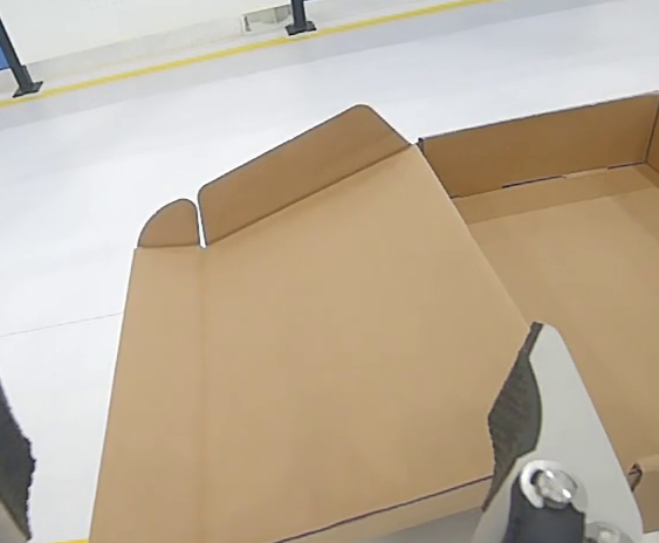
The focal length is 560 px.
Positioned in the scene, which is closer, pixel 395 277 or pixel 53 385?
pixel 395 277

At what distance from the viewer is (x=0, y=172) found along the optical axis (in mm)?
1981

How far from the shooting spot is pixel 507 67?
2139 millimetres

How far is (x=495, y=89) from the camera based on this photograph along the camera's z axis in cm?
201.9

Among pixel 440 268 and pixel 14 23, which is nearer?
pixel 440 268

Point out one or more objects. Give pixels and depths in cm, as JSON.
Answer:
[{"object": "brown cardboard box", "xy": [325, 382], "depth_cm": 34.6}]

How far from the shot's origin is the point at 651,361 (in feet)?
1.228

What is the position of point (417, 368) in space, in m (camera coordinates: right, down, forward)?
(0.049, 0.055, 0.328)

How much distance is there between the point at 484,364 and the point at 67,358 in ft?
3.842

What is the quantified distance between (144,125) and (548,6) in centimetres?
177.3

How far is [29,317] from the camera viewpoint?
1.372 m

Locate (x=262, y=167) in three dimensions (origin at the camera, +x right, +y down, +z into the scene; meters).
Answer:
(-0.058, -0.091, 0.494)

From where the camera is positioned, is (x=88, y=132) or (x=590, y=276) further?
(x=88, y=132)

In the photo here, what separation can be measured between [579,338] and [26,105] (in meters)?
2.668

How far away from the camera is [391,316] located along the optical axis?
36.1 cm

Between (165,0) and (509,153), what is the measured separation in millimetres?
2560

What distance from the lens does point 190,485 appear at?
323 mm

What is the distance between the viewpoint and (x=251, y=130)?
6.541 feet
